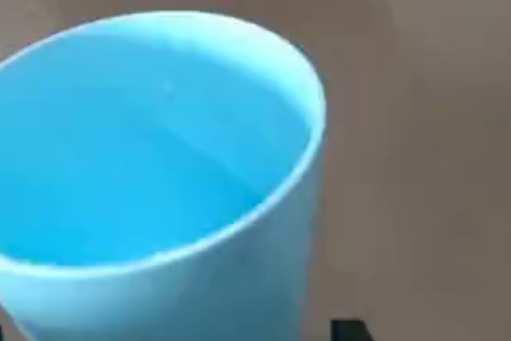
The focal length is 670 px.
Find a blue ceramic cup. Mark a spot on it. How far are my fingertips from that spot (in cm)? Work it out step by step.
Where the fingertips would meet: at (172, 336), depth ≈ 15.6 cm
Blue ceramic cup: at (121, 178), depth ≈ 17.3 cm
Forward = object depth - fingertip depth = 17.3 - 15.6 = 1.7 cm
Right of the fingertips ≈ -1.4 cm
Down from the fingertips ≈ -3.5 cm
Straight-line distance = sqrt(forward^2 + right^2 + down^2) = sqrt(1.7^2 + (-1.4)^2 + (-3.5)^2) = 4.1 cm
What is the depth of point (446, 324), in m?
0.174
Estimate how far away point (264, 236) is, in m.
0.116
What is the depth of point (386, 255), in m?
0.195
